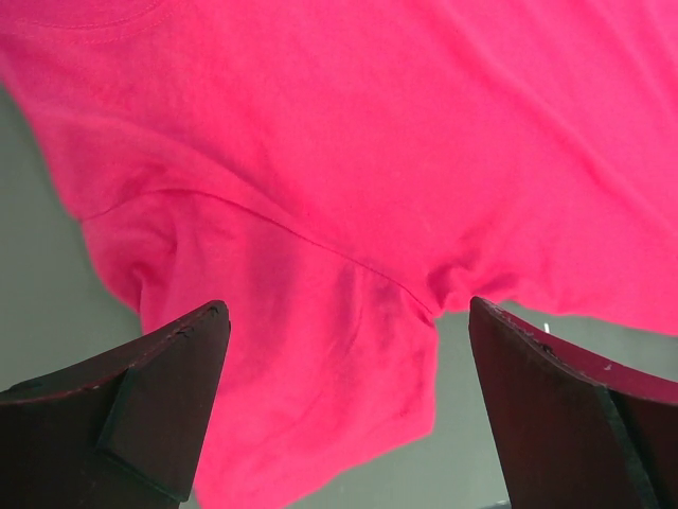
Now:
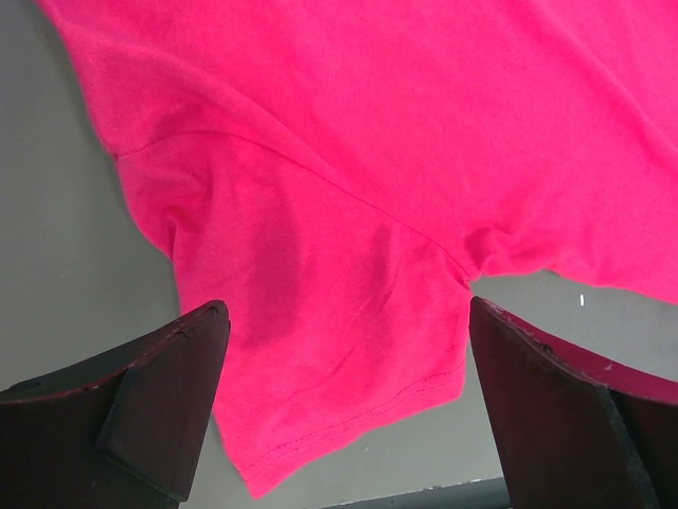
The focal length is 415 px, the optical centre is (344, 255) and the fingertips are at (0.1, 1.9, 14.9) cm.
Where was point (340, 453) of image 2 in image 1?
[315, 495]
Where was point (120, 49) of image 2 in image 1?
[81, 121]
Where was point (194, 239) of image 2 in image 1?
[160, 293]
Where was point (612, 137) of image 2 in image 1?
[563, 172]
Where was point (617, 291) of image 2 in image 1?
[578, 318]
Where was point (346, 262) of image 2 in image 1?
[311, 307]
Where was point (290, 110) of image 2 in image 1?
[251, 166]
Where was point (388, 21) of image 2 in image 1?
[341, 77]
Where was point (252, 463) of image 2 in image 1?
out of view
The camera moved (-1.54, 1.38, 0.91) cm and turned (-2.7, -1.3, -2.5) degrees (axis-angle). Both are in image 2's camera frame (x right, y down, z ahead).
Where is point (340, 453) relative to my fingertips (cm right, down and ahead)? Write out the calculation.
In image 1: (315, 495)
Lens distortion: small
Without the rotation = (315, 495) rotated by (2.7, 1.3, 2.5) degrees = (315, 468)
Parallax in x = 315 - 340 = -25 px
Pixels from centre = 315 - 344 = -29 px
Depth = (focal length · move right - pixels from centre · move ahead) / parallax = (415 · (-1.54) - (-29) · 0.91) / (-25) = (-639.1 - (-26.39)) / (-25) = -612.71 / (-25) = 24.5 cm
Right of the camera = (x - centre x) · depth / focal length = (340 - 344) · 24.5 / 415 = -0.2 cm
Down from the camera = (y - centre y) · depth / focal length = (453 - 255) · 24.5 / 415 = 11.7 cm
Offset = (right, down, depth) - fingertips = (-0.2, 11.7, 24.5) - (0.1, 1.9, 14.9) = (-0.3, 9.8, 9.6) cm
Between the fingers? no
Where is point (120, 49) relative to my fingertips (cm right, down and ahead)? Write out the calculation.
In image 1: (81, 121)
Lens distortion: small
Without the rotation = (81, 121) rotated by (2.7, 1.3, 2.5) degrees = (96, 90)
Parallax in y = 90 - 49 = 41 px
Pixels from centre = 90 - 255 = -165 px
Depth = (focal length · move down - pixels from centre · move ahead) / parallax = (415 · 1.38 - (-165) · 0.91) / 41 = (572.7 - (-150.15)) / 41 = 722.85 / 41 = 17.6 cm
Right of the camera = (x - centre x) · depth / focal length = (120 - 344) · 17.6 / 415 = -9.5 cm
Down from the camera = (y - centre y) · depth / focal length = (49 - 255) · 17.6 / 415 = -8.7 cm
Offset = (right, down, depth) - fingertips = (-9.5, -8.7, 17.6) - (0.1, 1.9, 14.9) = (-9.6, -10.6, 2.7) cm
Between the fingers? no
